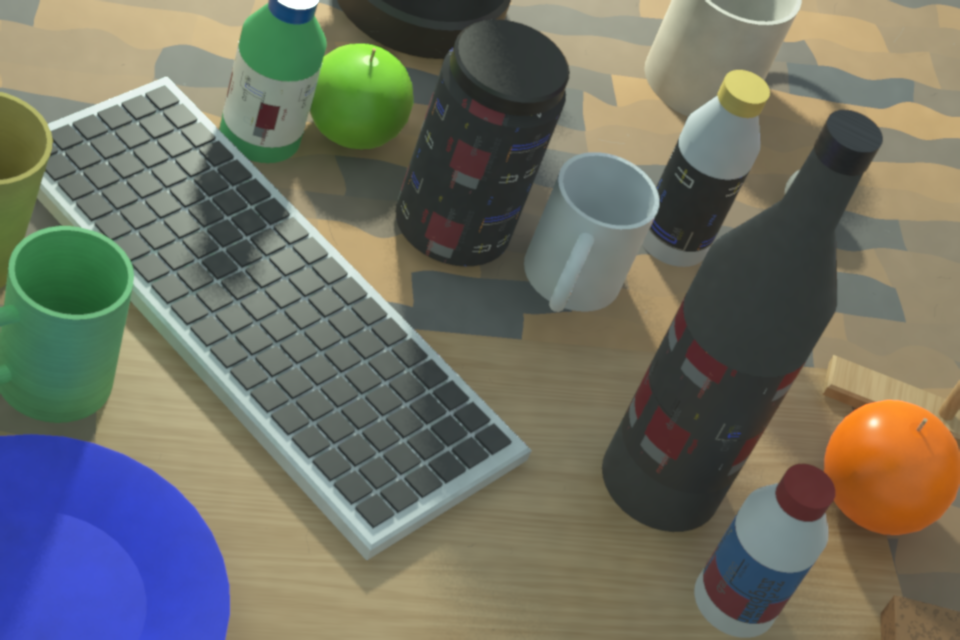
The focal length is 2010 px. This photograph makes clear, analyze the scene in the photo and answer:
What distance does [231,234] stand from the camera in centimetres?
123.6

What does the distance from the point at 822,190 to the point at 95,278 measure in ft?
1.342

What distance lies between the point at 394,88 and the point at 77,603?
41.6cm

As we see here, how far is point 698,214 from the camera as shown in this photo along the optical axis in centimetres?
130.8

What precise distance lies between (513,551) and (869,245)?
40.4 cm

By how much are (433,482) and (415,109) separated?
0.329 m

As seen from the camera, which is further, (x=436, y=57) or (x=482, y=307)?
(x=436, y=57)

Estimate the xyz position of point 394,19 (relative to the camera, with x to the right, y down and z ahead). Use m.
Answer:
(-0.059, -0.208, 1.390)

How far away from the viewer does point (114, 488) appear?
1.100 m

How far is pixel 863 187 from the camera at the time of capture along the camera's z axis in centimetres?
144.9

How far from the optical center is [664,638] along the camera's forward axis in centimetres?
114.5

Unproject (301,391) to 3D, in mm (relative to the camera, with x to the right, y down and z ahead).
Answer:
(-104, 42, 1171)

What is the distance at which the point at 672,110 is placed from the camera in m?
1.449

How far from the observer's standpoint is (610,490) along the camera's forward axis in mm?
1201

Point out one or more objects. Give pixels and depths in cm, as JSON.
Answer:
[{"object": "bottle", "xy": [274, 80], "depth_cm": 125.3}]

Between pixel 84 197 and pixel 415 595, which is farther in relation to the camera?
pixel 84 197

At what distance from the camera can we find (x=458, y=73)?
3.910 feet
